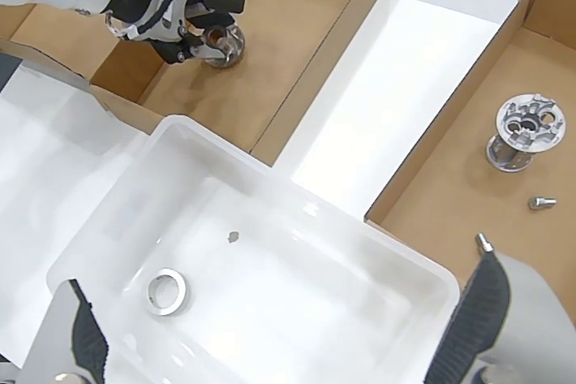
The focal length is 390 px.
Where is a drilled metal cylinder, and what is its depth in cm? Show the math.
Location: (522, 129)
Endpoints: (502, 104), (538, 153)
Size in the image = √((538 − 502)² + (153 − 104)²) = 61 px
Physical size ≈ 5.4 cm
Distance from the camera = focal length × physical size / size in the image = 390 × 5.4 / 61 = 34.5 cm
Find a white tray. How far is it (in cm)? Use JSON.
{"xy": [305, 195], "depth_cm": 33.2}
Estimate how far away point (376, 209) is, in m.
0.356
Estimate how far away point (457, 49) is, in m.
0.431
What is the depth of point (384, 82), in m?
0.435
